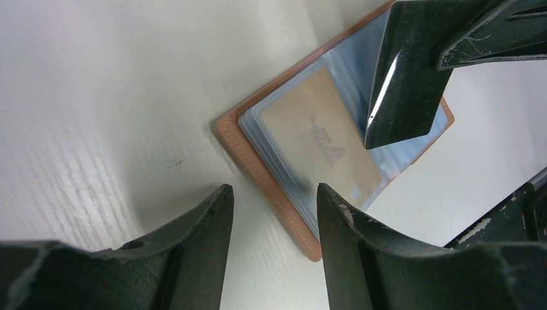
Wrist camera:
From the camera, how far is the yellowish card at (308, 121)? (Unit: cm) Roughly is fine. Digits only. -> 16
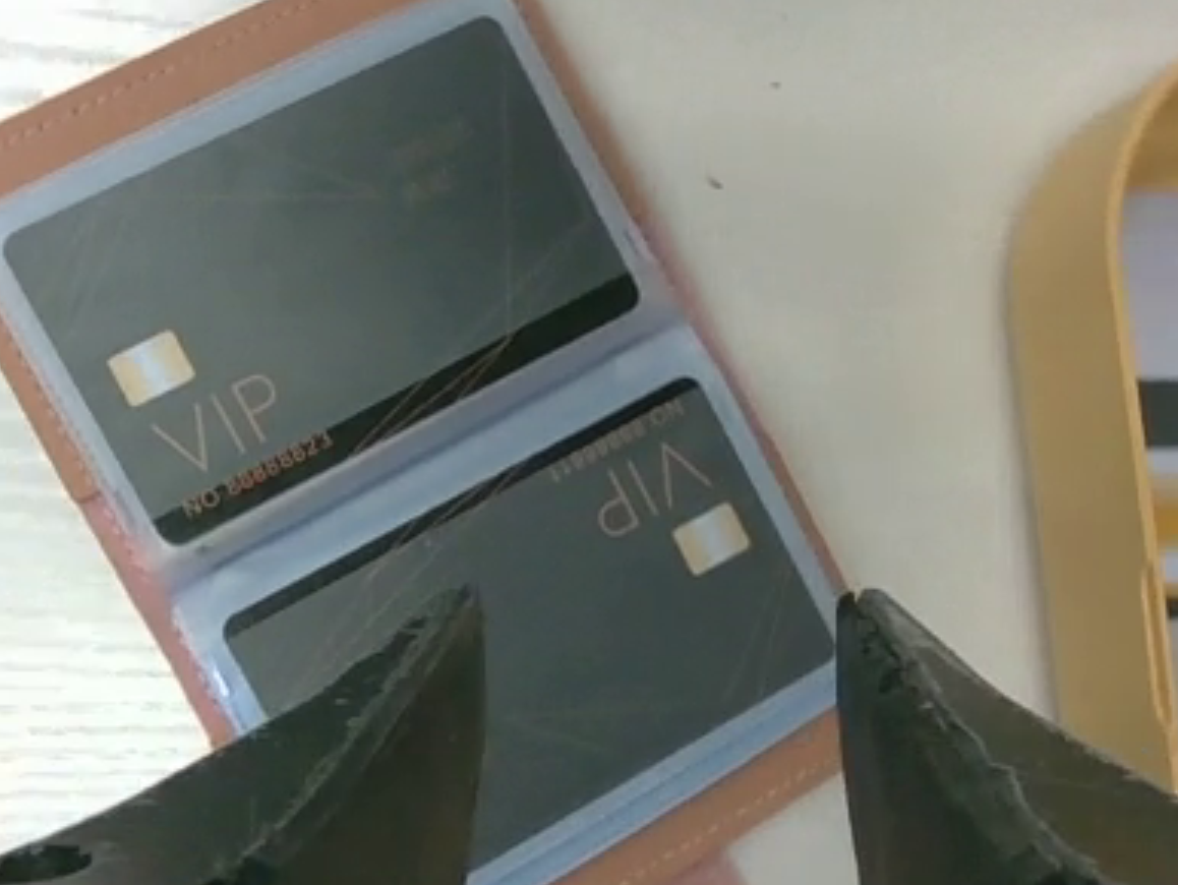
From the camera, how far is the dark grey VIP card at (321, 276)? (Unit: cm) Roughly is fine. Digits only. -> 21
